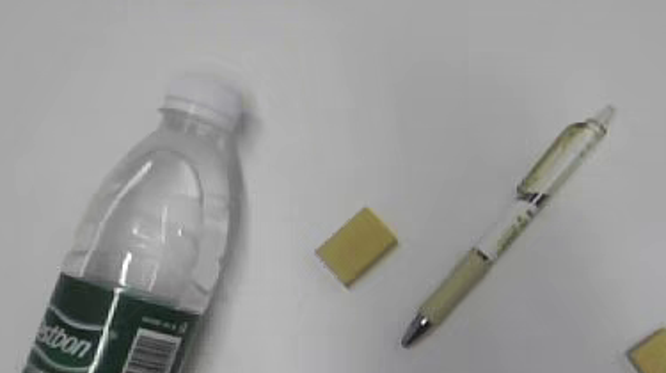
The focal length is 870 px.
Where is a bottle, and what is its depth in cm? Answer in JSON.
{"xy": [130, 293], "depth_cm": 34.2}
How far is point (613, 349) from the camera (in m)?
0.40
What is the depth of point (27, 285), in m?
0.40
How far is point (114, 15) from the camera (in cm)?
41.1
